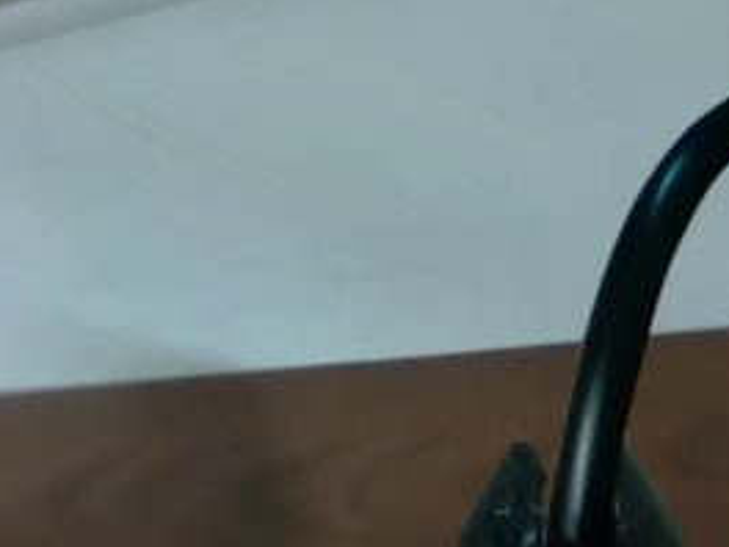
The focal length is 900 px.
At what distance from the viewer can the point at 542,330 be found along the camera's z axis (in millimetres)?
657

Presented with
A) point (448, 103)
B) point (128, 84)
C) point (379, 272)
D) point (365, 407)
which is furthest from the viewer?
point (365, 407)

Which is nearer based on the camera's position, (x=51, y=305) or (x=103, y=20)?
(x=103, y=20)

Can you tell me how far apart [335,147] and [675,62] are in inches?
8.20

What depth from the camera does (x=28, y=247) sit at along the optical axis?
709mm

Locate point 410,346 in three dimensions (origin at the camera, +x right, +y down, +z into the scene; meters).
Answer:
(0.039, 0.056, 0.714)

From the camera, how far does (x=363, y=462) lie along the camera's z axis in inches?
27.66

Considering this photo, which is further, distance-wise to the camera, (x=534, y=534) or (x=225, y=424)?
(x=225, y=424)

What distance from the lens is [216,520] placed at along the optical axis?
0.738 m

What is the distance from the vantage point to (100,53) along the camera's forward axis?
0.526 meters

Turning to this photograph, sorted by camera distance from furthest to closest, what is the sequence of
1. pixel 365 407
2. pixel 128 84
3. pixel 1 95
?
pixel 365 407
pixel 1 95
pixel 128 84

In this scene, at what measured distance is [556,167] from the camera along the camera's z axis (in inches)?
20.14

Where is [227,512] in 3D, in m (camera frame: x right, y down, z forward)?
(-0.099, 0.182, 0.739)

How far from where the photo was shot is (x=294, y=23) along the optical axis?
0.471 m

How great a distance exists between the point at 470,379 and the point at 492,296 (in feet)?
0.293

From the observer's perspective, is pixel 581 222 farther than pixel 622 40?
Yes

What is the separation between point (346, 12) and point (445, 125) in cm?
8.8

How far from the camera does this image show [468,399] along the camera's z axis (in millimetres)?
688

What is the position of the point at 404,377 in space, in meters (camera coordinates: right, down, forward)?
(0.035, 0.081, 0.729)

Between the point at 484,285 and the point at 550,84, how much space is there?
0.198m

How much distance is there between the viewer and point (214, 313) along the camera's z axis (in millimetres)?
734

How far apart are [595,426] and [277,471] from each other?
0.676m

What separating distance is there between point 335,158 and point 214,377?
33.6 centimetres
